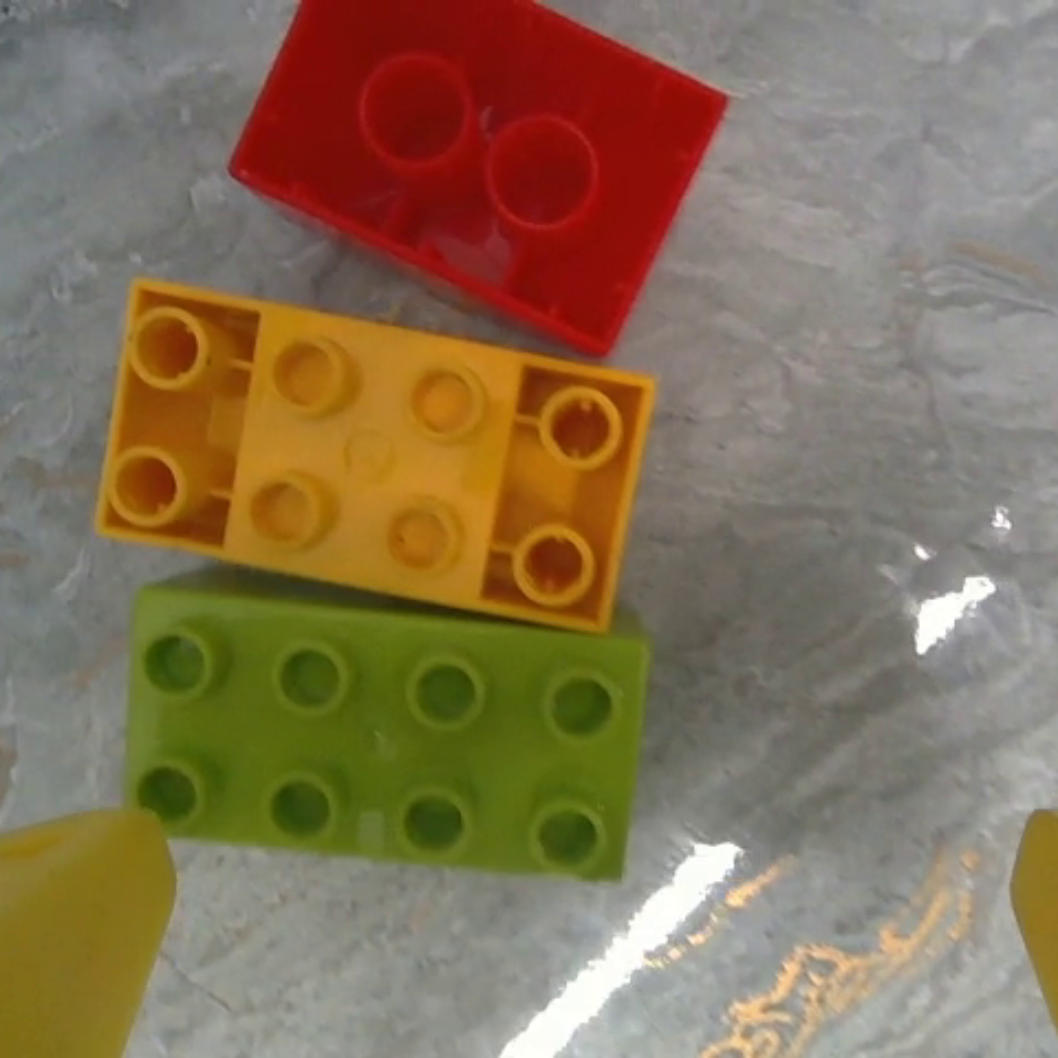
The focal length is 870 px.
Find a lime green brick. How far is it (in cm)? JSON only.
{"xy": [382, 719], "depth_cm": 10.5}
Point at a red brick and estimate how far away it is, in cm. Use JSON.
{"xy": [479, 166], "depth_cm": 9.9}
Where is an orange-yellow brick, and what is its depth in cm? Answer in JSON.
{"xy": [380, 452], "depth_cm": 10.2}
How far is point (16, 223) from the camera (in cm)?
11.9
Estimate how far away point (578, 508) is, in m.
0.10
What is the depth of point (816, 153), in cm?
11.8
